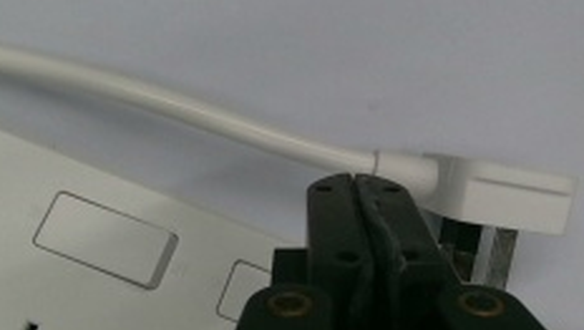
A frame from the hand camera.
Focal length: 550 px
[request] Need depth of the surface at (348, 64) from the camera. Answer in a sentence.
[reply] The camera depth at the surface at (348, 64) is 0.18 m.
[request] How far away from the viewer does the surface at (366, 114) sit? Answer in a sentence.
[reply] Measured from the camera, the surface at (366, 114) is 0.18 m away.
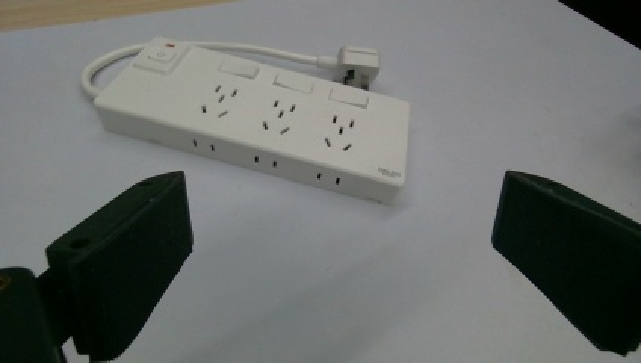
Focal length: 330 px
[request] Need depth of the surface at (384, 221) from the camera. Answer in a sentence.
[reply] The camera depth at the surface at (384, 221) is 0.22 m.
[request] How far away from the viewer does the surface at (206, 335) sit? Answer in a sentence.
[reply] Measured from the camera, the surface at (206, 335) is 0.17 m away.
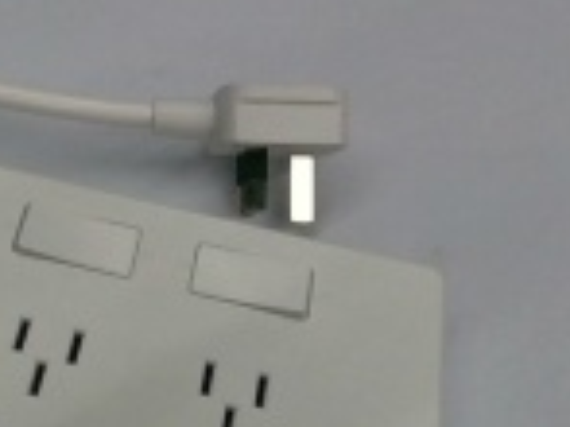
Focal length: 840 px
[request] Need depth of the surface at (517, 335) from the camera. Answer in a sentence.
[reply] The camera depth at the surface at (517, 335) is 0.25 m.
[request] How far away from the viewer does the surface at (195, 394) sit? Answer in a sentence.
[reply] Measured from the camera, the surface at (195, 394) is 0.19 m away.
